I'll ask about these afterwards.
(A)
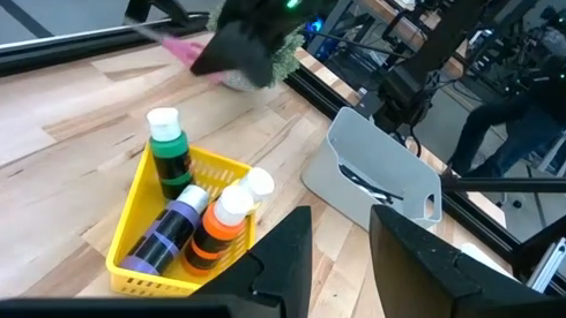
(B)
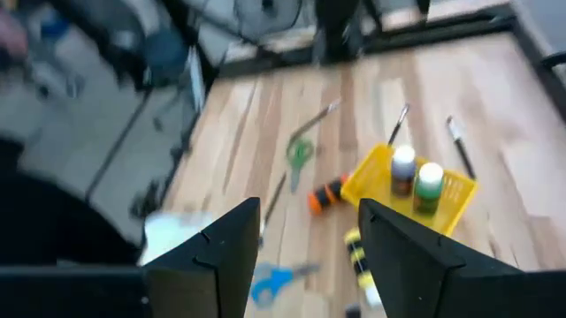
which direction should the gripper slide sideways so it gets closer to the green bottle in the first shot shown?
Left.
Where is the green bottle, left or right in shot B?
Right.
